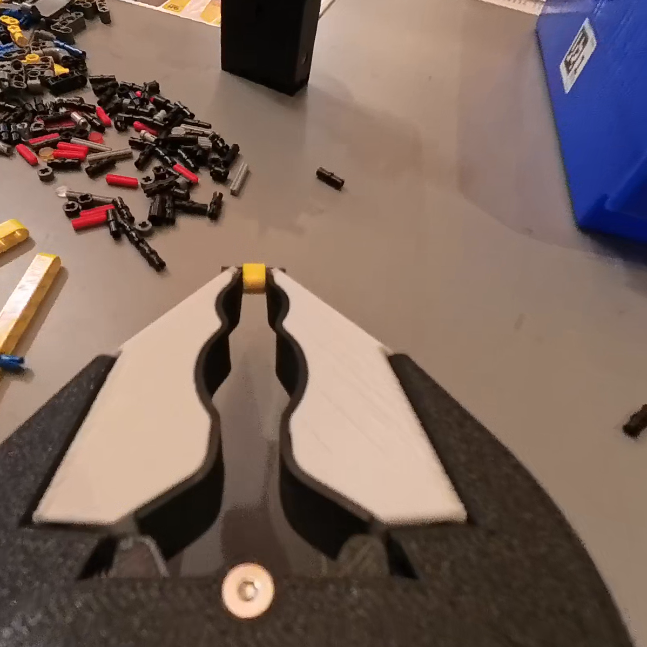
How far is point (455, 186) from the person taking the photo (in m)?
0.258

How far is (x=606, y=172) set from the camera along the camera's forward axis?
0.233 metres

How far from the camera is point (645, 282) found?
238 mm

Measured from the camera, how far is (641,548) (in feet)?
0.531

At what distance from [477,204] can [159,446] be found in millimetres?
228

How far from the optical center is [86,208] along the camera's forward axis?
0.631ft

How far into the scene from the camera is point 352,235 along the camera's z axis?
0.221 metres

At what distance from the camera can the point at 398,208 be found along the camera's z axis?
0.780 ft

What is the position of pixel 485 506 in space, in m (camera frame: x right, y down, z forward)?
(0.023, 0.027, 0.071)

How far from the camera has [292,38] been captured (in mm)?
255

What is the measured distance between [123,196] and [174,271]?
2.24 inches

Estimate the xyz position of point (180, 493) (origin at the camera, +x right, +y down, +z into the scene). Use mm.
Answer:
(-23, 26, 65)

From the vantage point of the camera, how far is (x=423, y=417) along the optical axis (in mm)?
85

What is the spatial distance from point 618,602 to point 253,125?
10.53 inches

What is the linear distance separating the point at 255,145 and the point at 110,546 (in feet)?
0.768

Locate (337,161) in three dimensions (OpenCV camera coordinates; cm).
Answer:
(0.6, -9.4, 25.2)
